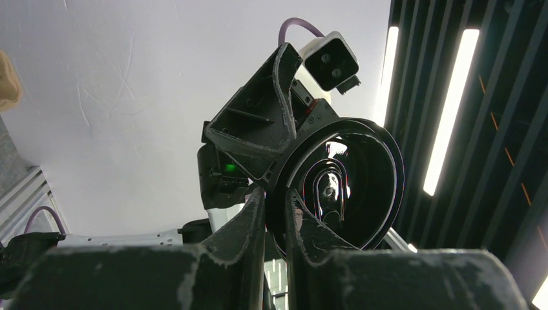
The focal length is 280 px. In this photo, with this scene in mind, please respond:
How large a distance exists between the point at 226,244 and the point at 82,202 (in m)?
0.85

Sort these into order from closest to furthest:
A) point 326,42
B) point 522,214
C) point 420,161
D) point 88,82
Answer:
point 326,42 → point 88,82 → point 522,214 → point 420,161

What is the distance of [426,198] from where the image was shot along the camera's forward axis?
2.37 m

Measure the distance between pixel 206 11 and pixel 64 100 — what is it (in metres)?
0.38

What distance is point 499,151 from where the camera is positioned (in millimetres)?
1830

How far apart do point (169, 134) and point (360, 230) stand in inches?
25.78

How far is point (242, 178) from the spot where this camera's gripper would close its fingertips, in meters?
0.19

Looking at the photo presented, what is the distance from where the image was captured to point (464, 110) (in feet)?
6.66

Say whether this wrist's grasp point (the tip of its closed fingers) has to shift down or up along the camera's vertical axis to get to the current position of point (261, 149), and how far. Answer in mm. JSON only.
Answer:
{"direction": "up", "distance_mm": 22}

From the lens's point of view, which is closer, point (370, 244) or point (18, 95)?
point (370, 244)

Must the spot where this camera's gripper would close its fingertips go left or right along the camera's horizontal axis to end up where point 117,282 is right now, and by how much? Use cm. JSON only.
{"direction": "left", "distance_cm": 1.6}

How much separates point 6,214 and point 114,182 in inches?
8.67

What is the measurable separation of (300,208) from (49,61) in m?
0.73

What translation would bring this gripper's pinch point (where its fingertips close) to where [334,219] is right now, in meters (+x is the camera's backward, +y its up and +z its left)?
(-0.025, -0.021, -0.037)

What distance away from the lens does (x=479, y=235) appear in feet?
6.73

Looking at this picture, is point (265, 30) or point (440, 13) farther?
point (440, 13)

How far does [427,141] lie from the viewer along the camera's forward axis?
2274 mm

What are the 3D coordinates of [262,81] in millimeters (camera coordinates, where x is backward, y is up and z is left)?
(-224, 60, 13)

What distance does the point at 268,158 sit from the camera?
0.537ft

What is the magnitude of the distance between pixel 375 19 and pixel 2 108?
0.84 metres

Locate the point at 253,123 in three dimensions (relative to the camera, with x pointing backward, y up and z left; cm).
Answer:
(-20.5, 2.4, 1.8)

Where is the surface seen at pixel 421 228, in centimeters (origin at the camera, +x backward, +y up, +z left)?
(-253.9, -66.8, -130.9)

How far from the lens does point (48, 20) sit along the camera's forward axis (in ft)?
1.85

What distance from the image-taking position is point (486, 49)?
1.86m

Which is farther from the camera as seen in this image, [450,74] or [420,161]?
[420,161]

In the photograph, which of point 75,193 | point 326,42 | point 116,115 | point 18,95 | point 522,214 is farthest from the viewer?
point 522,214

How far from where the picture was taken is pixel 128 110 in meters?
0.68
